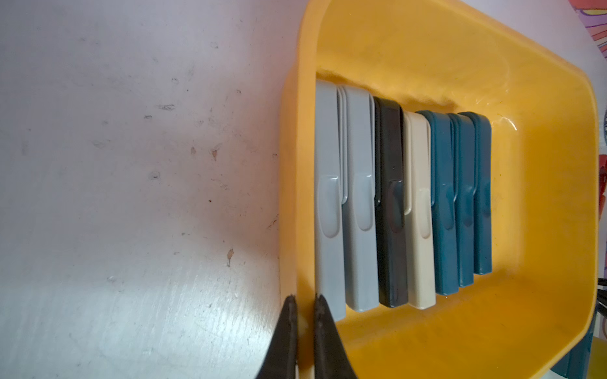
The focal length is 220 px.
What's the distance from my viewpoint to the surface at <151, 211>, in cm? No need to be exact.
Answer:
12
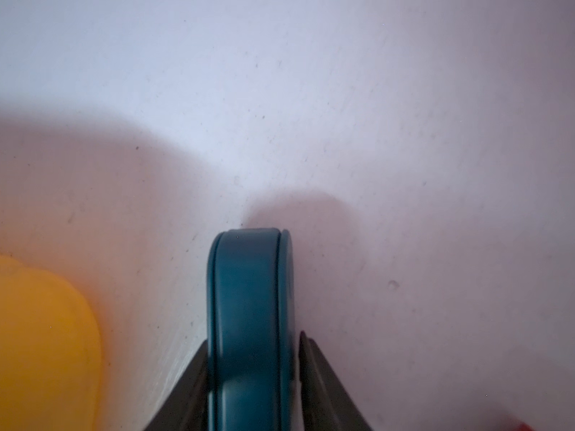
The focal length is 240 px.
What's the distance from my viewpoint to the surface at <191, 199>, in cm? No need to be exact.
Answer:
11
